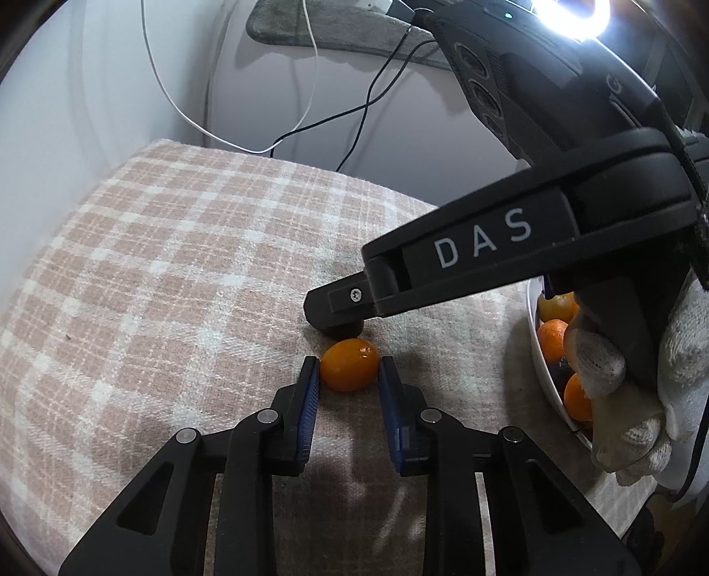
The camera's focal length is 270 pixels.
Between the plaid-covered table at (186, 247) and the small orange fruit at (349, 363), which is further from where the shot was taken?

the plaid-covered table

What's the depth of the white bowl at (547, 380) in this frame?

5.0 inches

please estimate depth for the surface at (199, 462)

2.3 inches

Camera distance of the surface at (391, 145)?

14.6 inches

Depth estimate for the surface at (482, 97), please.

3.1 inches

